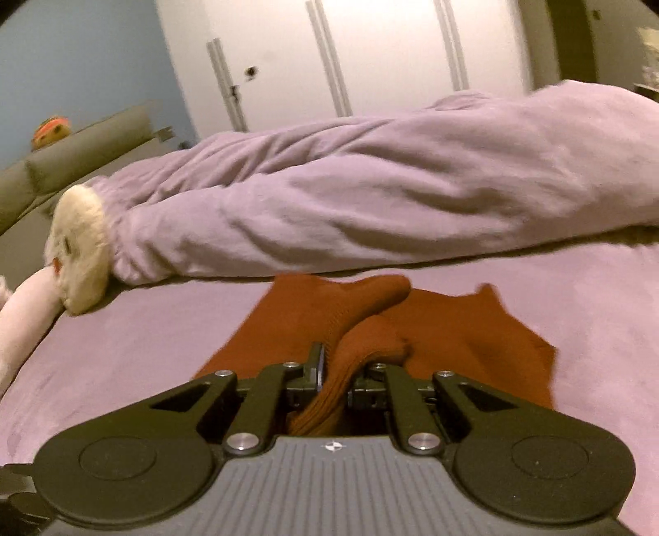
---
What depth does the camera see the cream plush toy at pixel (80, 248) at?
That's 44.0cm.
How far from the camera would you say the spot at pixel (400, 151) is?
Estimated at 36.1cm.
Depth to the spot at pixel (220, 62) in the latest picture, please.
Its depth is about 167.4cm.
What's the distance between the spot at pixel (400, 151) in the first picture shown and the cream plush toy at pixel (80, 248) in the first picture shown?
Approximately 58.7cm.
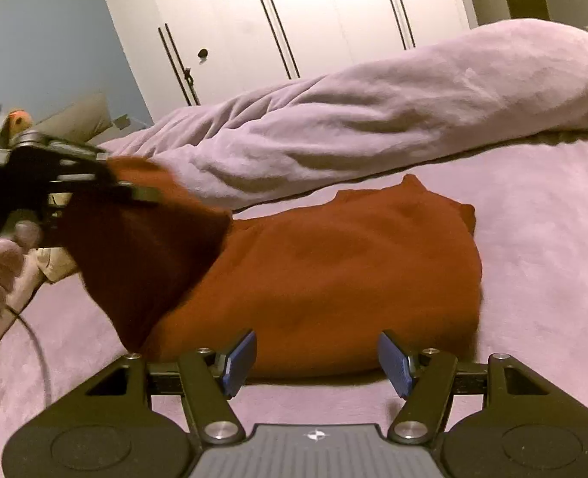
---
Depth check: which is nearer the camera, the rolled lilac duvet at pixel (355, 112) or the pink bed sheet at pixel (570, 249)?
Closer: the pink bed sheet
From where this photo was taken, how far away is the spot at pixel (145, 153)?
Estimated at 73.6cm.
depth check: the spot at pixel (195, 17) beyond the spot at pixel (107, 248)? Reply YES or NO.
YES
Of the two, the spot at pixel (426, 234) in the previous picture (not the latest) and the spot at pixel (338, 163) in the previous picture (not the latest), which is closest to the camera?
The spot at pixel (426, 234) in the previous picture (not the latest) is closer.
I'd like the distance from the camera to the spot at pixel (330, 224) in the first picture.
Roughly 36.5cm.
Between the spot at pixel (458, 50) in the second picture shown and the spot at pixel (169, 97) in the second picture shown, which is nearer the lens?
The spot at pixel (458, 50) in the second picture shown, I think.
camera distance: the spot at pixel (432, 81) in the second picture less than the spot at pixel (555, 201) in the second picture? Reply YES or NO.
NO
